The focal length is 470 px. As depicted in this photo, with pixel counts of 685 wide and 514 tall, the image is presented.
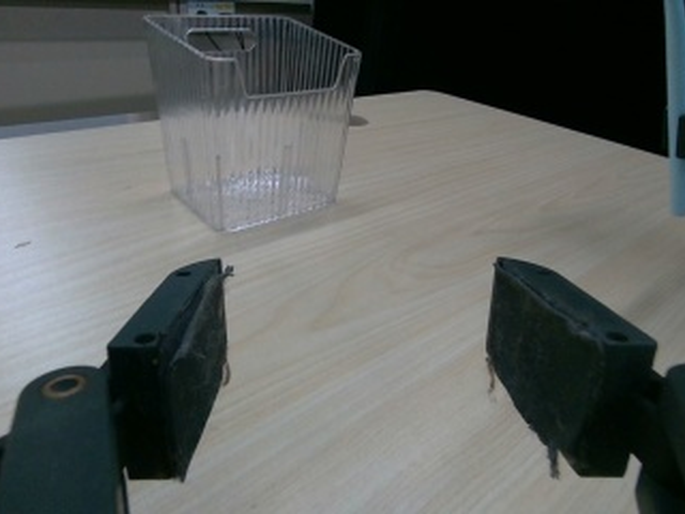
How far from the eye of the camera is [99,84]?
1.29m

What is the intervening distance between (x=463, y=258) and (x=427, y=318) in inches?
2.85

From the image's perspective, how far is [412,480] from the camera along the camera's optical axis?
160mm

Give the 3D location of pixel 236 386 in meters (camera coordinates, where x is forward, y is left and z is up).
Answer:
(0.186, 0.043, -0.052)

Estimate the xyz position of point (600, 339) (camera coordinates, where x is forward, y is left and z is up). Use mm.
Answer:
(68, -37, -12)

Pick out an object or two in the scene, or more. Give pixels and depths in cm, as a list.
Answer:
- container (251, 118): 25.9 cm
- toothbrush (677, 106): 23.7 cm

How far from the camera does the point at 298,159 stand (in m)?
0.30

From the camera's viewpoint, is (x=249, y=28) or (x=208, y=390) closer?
(x=208, y=390)

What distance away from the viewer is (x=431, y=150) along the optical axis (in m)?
0.48

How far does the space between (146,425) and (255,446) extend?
105 mm

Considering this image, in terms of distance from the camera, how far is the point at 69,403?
0.06 meters

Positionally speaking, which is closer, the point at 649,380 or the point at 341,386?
the point at 649,380

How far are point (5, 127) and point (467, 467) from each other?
55.92 inches

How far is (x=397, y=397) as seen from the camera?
191mm

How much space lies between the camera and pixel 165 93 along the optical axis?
0.922 ft

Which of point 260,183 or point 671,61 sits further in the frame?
point 260,183

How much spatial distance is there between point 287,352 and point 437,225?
0.17 metres

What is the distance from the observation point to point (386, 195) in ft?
1.20
